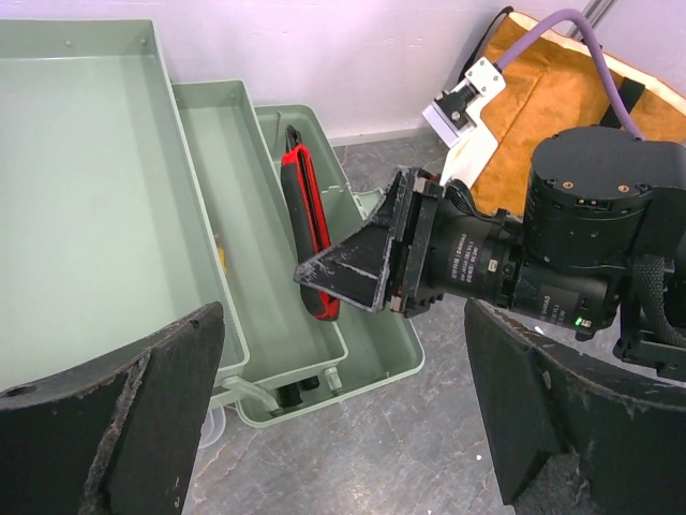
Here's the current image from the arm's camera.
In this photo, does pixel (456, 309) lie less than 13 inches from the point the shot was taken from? no
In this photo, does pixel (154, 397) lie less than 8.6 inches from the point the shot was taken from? yes
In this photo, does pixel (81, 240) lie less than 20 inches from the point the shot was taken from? yes
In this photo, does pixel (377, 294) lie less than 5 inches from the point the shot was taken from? no
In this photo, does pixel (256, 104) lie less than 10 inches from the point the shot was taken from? no
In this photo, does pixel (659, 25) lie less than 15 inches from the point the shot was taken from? no
